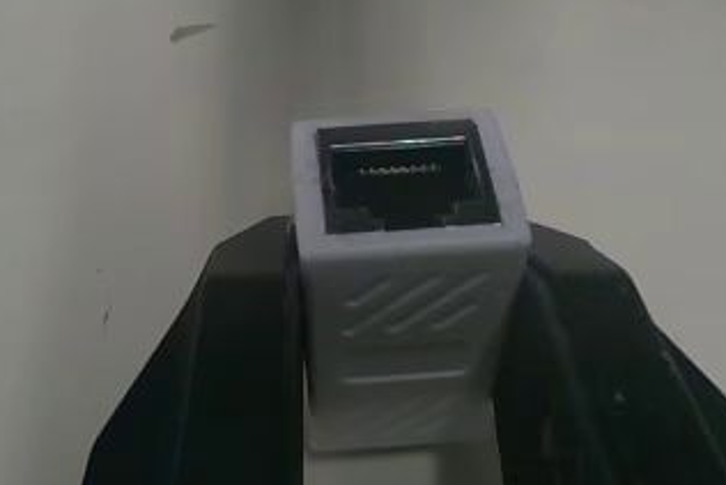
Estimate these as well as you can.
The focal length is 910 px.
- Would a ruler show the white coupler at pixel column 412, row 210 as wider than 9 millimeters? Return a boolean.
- true
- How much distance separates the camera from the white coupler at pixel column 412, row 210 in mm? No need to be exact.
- approx. 85 millimeters
